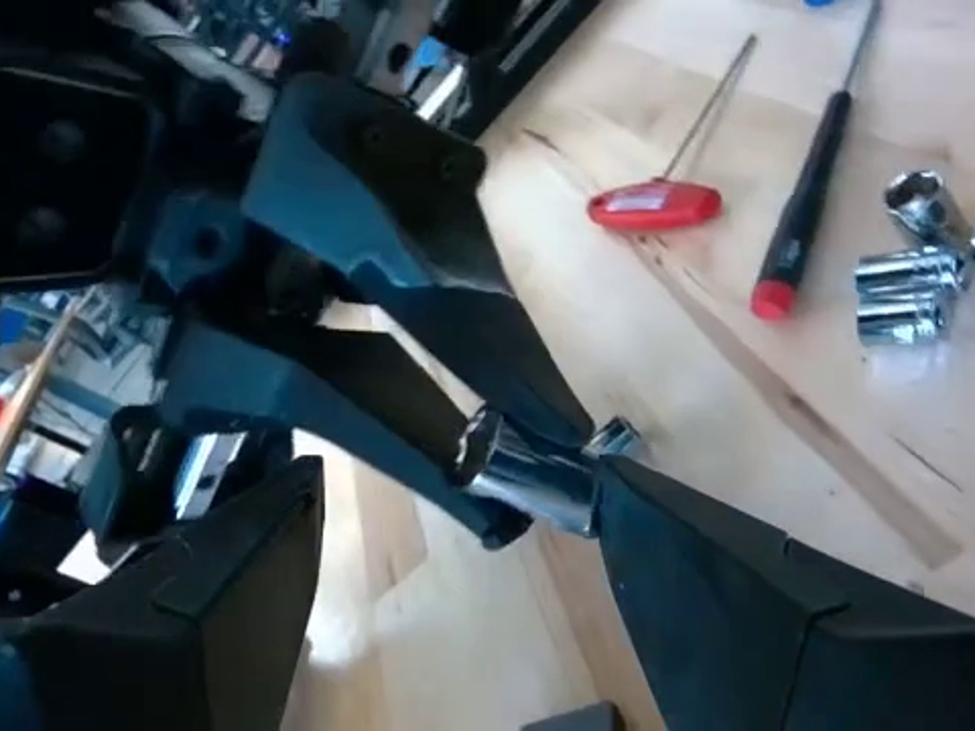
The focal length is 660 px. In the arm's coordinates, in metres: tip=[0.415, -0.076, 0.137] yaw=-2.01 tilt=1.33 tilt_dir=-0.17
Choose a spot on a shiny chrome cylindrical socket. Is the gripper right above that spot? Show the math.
Shiny chrome cylindrical socket: at (925, 214)
Where the gripper would land: (479, 491)
Error right in the picture ≈ 0.095 m
Error up in the picture ≈ 0.115 m
Picture right, in the arm's axes = (cos(yaw), sin(yaw)) = (cos(-2.01), sin(-2.01)) = (-0.425, -0.905)
Picture up, in the arm's axes = (-sin(yaw), cos(yaw)) = (0.905, -0.425)
Move = error right · picture right + error up · picture up = 0.095 · (-0.425, -0.905) + 0.115 · (0.905, -0.425) = (0.064, -0.135) m
New position = tip + move = (0.415, -0.076) + (0.064, -0.135) = (0.479, -0.211) m
Length of the move = √(0.064² + (-0.135)²) = 0.149 m
Lined up (within 0.02 m)? 0.149 ≥ 0.02, so no
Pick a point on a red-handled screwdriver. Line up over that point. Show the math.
Red-handled screwdriver: at (663, 204)
Where the gripper would land: (479, 491)
Error right in the picture ≈ 0.033 m
Error up in the picture ≈ 0.215 m
Picture right, in the arm's axes = (cos(yaw), sin(yaw)) = (cos(-2.01), sin(-2.01)) = (-0.425, -0.905)
Picture up, in the arm's axes = (-sin(yaw), cos(yaw)) = (0.905, -0.425)
Move = error right · picture right + error up · picture up = 0.033 · (-0.425, -0.905) + 0.215 · (0.905, -0.425) = (0.181, -0.121) m
New position = tip + move = (0.415, -0.076) + (0.181, -0.121) = (0.596, -0.197) m
Length of the move = √(0.181² + (-0.121)²) = 0.218 m
Lined up already (within 0.02 m)? 0.218 ≥ 0.02, so no
